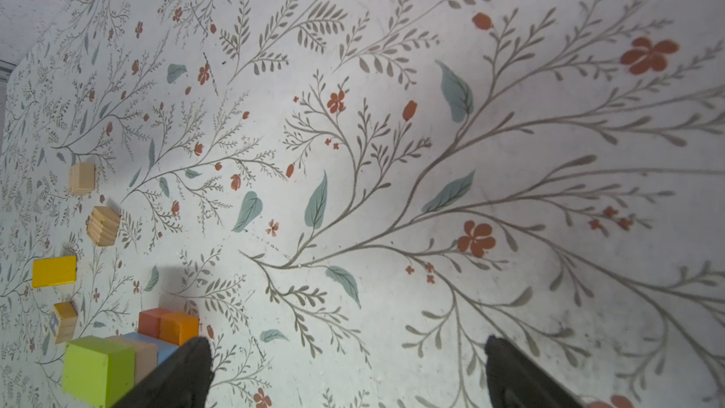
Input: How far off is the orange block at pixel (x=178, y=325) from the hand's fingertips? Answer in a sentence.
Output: From the end effector fingertips to the orange block at pixel (x=178, y=325) it is 7.0 in.
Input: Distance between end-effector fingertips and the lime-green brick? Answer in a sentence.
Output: The separation between the fingertips and the lime-green brick measures 6.9 in.
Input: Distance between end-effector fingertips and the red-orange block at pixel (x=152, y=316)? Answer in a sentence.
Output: The distance separating the red-orange block at pixel (x=152, y=316) from the fingertips is 8.3 in.
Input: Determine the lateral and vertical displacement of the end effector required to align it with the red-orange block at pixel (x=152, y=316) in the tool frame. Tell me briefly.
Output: You'd move 6.0 in left and 4.0 in down.
